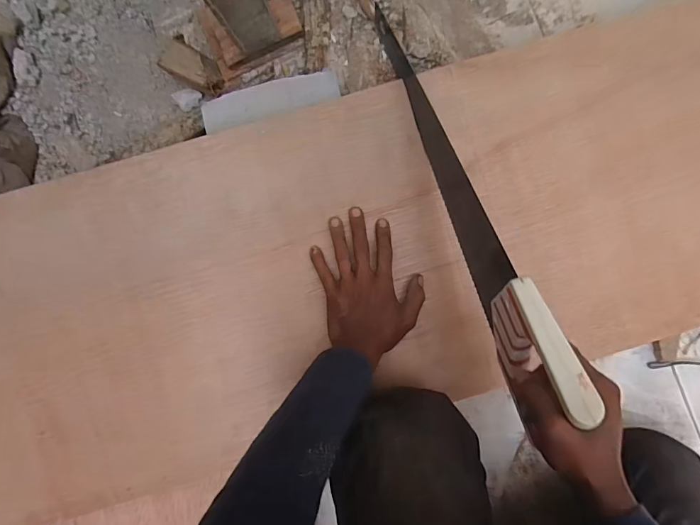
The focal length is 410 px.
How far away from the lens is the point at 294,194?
50.8cm

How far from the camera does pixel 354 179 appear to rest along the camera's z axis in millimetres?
506

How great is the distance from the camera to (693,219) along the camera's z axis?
1.714 feet

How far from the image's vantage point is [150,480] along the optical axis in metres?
0.491

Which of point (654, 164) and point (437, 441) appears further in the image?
point (654, 164)

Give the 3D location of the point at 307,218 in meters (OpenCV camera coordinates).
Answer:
(-0.054, -0.055, 0.507)

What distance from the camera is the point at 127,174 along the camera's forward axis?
0.488 metres

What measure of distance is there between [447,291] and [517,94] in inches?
10.21

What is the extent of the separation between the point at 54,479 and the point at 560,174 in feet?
2.345

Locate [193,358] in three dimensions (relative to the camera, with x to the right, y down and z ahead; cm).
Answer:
(-19.4, 11.9, 50.0)

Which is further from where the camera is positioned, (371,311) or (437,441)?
(371,311)

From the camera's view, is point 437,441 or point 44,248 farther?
point 44,248

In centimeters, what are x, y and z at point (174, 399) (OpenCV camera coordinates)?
(-21.9, 16.9, 50.1)

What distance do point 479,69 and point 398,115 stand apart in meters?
0.115

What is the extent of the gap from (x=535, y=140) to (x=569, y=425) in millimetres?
339

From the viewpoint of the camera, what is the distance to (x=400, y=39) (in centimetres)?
64.3

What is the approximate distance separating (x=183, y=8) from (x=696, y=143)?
0.788 metres

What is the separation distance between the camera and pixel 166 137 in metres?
0.654

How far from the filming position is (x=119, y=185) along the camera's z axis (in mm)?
487

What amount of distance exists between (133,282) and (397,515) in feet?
1.293

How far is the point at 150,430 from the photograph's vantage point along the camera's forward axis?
0.494 metres
